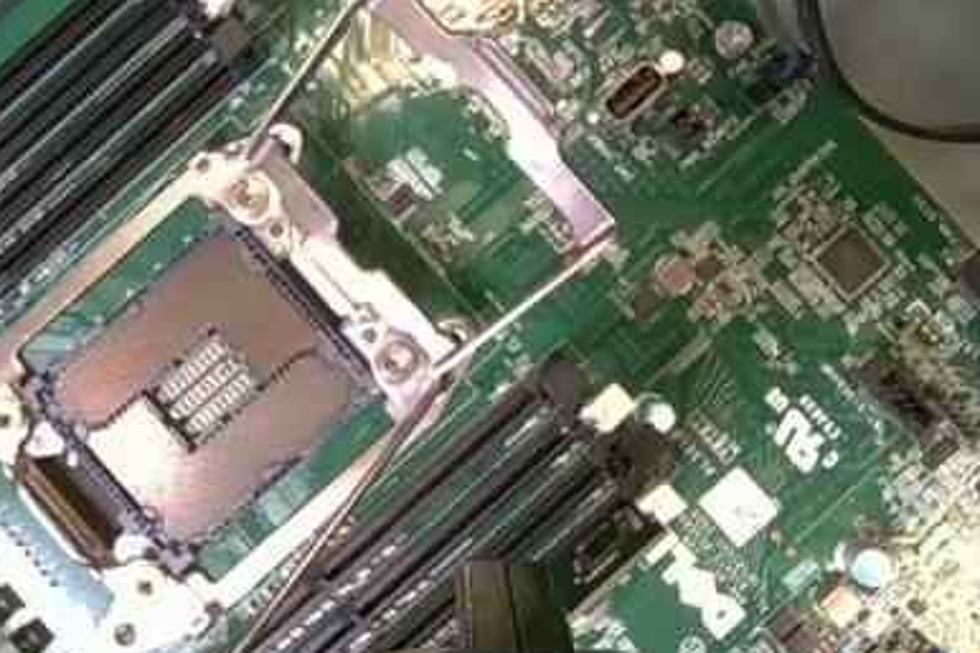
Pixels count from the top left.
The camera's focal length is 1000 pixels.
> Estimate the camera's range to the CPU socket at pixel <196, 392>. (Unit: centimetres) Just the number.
21.4
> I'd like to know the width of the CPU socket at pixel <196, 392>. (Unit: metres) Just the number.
0.057
